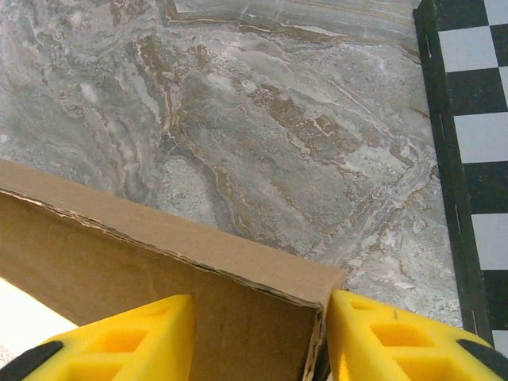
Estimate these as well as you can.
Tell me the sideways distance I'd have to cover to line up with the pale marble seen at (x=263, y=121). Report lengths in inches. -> My estimate is 0.3 in right.
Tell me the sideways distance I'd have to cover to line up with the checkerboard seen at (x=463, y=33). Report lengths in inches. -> My estimate is 6.9 in right.
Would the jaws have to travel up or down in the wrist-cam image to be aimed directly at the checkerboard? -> Direction: up.
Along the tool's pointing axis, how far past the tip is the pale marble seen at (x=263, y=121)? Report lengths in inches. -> 9.6 in along the approach axis.
